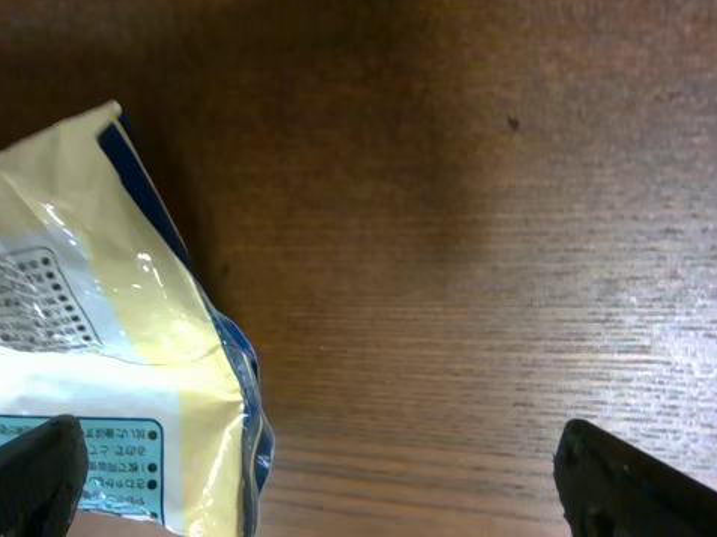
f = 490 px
**Question:** In the tool frame, where vertically is the packet at pixel (30, 313) compared with the gripper's line of pointing? Report lengths in cm.
**Answer:** 1.5cm up in the tool frame.

**Question:** is the packet at pixel (30, 313) left of the jaws
Answer yes or no.
**Answer:** yes

**Question:** Would moving the gripper 1cm in its pointing direction leave it still before the packet at pixel (30, 313)? Answer yes or no.
**Answer:** yes

